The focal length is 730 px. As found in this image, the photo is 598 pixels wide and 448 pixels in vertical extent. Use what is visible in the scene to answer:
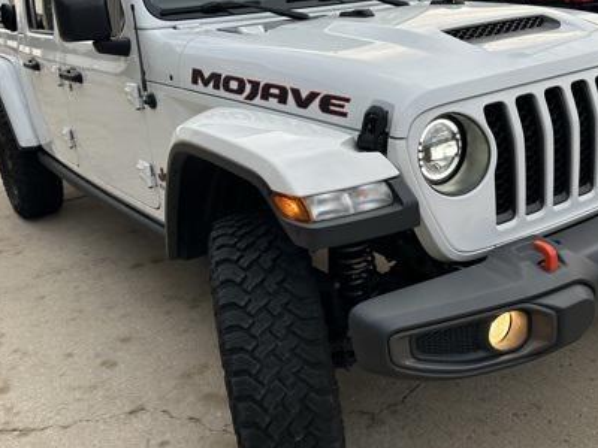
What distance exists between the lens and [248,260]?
2168mm

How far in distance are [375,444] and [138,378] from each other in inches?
43.3

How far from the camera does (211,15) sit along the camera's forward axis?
2.97 metres

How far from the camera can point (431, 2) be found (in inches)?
132

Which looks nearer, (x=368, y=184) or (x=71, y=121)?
(x=368, y=184)

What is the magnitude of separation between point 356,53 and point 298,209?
672mm

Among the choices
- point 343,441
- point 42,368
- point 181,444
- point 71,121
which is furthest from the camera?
point 71,121

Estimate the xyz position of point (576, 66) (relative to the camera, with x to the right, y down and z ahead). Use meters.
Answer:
(0.86, -0.49, 2.19)

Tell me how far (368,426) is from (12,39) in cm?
350

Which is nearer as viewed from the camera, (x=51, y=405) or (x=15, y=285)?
(x=51, y=405)

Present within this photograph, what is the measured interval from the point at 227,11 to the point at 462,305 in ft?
5.68

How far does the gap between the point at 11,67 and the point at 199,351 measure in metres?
2.61

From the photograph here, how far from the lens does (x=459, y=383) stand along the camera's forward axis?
114 inches

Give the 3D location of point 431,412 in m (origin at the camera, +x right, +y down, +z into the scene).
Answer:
(0.49, 0.70, 2.72)

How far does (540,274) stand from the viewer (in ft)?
6.26

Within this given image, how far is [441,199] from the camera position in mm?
1989

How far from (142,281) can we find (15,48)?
1.80 m

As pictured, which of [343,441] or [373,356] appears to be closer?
[373,356]

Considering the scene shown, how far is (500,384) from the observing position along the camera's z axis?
284 cm

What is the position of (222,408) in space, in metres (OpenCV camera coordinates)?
(-0.29, 0.70, 2.86)

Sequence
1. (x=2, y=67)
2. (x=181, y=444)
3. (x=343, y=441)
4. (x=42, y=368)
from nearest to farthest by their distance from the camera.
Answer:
(x=343, y=441) < (x=181, y=444) < (x=42, y=368) < (x=2, y=67)

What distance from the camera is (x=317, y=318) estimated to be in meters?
2.08

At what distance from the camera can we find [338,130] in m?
2.09
